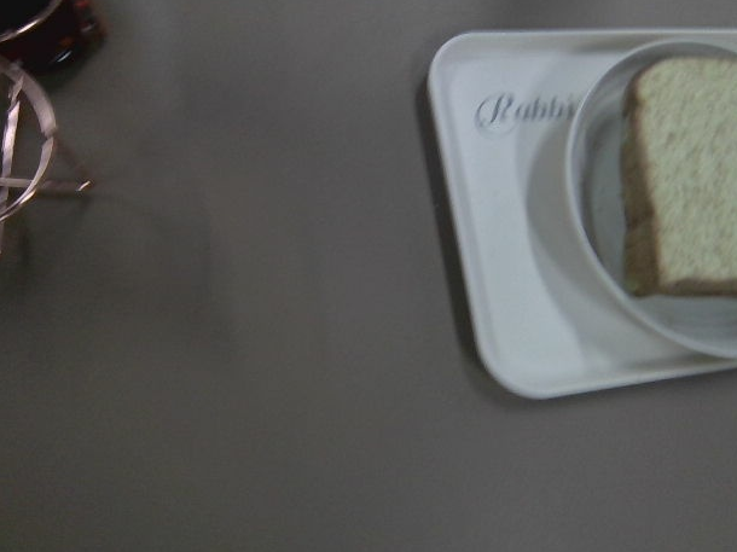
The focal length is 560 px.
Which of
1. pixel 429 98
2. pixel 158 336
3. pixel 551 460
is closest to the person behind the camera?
pixel 158 336

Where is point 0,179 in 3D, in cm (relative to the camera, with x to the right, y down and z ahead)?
(-18.7, -4.9, 28.3)

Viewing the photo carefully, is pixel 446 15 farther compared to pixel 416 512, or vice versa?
pixel 446 15

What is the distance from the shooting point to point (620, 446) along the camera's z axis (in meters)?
0.325

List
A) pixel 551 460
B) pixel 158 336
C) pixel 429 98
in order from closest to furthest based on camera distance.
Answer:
pixel 158 336 < pixel 551 460 < pixel 429 98

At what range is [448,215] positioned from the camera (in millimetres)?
328

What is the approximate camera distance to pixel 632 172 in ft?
1.102

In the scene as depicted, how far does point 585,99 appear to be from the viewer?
1.136 feet

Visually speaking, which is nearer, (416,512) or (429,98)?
(416,512)

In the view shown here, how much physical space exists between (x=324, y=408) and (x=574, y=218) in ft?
0.602

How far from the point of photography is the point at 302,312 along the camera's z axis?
303mm

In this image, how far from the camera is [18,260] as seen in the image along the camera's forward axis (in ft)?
0.921

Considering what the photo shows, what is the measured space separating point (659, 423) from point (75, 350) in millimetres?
326

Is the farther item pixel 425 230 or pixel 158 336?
pixel 425 230

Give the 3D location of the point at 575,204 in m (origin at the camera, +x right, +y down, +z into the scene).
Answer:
(0.123, -0.042, 0.335)

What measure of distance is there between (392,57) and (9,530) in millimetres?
320

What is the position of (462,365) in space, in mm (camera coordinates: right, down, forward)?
(52, 50, 314)

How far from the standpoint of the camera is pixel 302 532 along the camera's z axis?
0.285m

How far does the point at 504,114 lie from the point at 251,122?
152 millimetres

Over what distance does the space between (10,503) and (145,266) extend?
0.419ft

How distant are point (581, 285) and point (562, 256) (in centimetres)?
2.1

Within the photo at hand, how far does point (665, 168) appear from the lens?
326 mm

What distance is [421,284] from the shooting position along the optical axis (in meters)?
0.318
